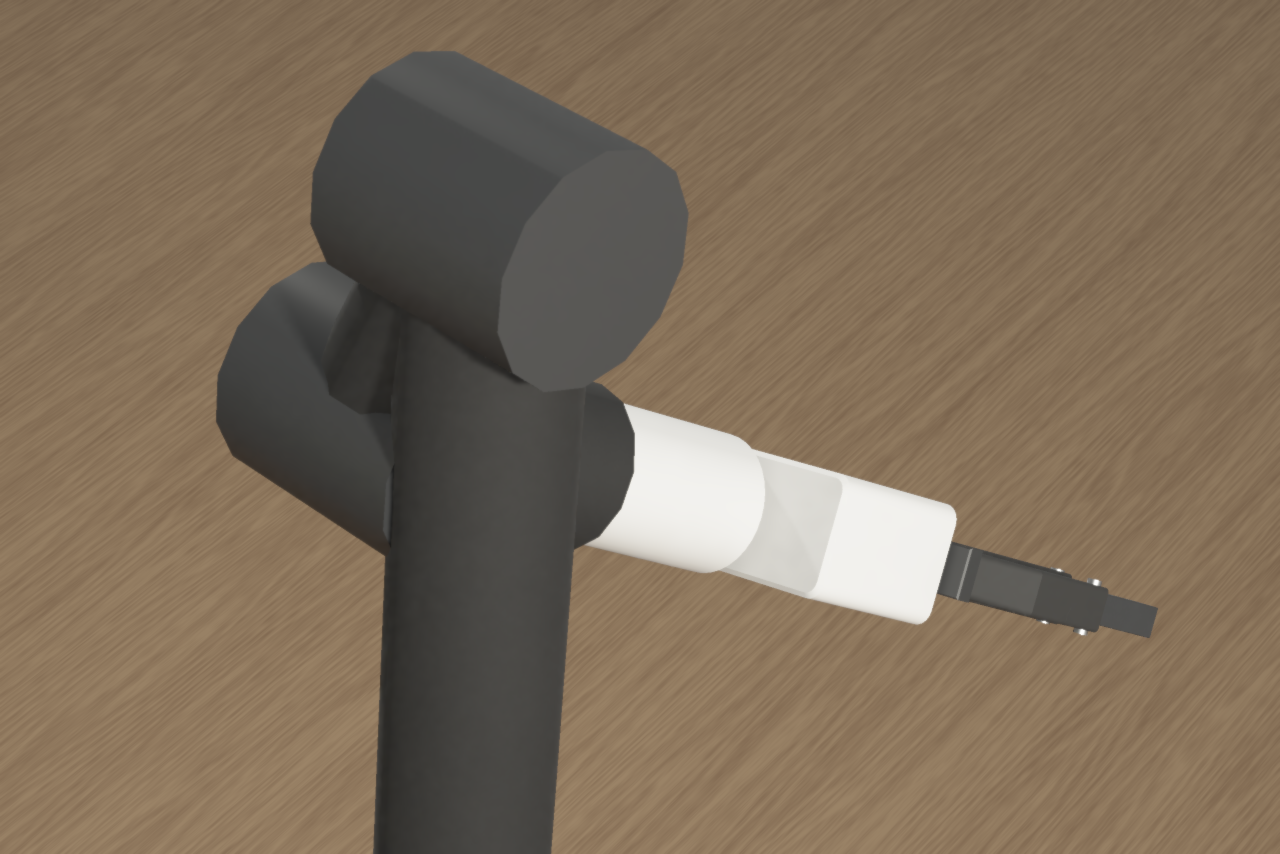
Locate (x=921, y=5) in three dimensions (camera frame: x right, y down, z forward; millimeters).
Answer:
(280, -419, 3305)

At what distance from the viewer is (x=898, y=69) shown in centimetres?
321.4

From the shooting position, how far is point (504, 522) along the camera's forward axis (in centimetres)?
83.3

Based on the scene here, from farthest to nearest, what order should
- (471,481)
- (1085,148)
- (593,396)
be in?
(1085,148) > (593,396) > (471,481)

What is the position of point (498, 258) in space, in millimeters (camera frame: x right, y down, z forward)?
(-33, -39, 774)

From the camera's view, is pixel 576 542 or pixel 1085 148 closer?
pixel 576 542

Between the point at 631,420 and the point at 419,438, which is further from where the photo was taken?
the point at 631,420

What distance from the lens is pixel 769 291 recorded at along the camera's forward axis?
2940 mm

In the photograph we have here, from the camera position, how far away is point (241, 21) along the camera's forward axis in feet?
11.02

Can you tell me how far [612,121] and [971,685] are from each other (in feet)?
2.81

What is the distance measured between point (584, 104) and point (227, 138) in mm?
344

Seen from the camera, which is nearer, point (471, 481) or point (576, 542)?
point (471, 481)

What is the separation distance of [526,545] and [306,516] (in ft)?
6.26

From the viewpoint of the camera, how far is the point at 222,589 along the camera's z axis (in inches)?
104.93

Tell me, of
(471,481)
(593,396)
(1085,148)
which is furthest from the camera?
(1085,148)

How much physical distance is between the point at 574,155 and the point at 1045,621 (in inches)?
12.06

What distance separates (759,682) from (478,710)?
1.69 m

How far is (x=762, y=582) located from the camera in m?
0.96

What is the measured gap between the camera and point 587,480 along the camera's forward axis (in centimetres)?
90.8

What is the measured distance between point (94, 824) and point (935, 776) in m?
0.62

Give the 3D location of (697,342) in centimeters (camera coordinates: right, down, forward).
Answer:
(5.0, -7.3, 288.7)

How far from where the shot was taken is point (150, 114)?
3232 mm

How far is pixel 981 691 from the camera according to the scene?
2518 millimetres
